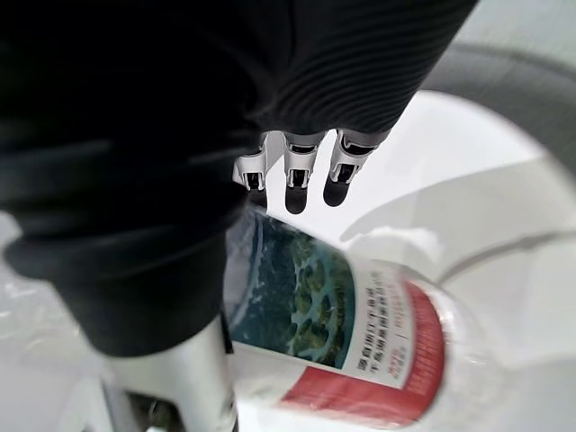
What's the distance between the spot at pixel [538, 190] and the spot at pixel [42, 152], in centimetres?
roughly 25.6 centimetres
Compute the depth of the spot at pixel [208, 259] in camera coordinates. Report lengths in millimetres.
roughly 65 millimetres
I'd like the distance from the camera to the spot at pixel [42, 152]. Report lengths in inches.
roughly 1.6 inches
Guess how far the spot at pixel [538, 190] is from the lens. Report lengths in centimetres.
roughly 18.2 centimetres
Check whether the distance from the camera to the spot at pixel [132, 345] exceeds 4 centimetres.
yes
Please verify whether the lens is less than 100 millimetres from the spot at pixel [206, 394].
yes
